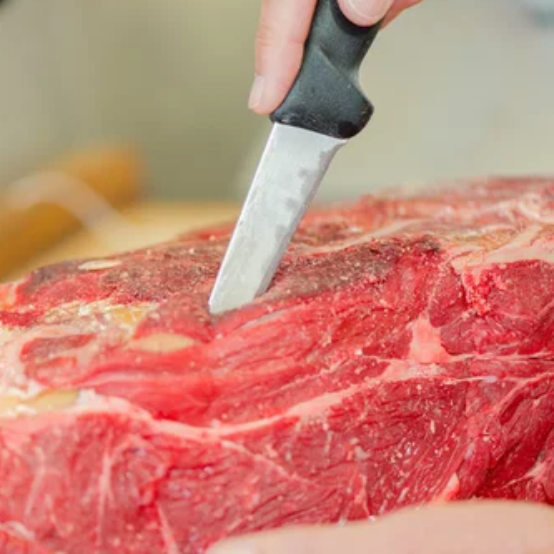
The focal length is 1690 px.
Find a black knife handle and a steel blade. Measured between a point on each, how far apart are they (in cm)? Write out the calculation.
Black knife handle: at (335, 45), depth ≈ 74.4 cm
Steel blade: at (272, 213), depth ≈ 73.7 cm
Gap across the image ≈ 7.9 cm
Depth gap = 74.4 - 73.7 = 0.7 cm
Straight-line distance = √(gap across the image² + depth gap²) = √(7.9² + 0.7²) = 7.9 cm
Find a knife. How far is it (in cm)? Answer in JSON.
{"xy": [303, 128], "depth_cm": 73.5}
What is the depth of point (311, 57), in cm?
74.1
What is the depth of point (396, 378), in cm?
73.9
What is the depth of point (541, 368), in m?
0.766
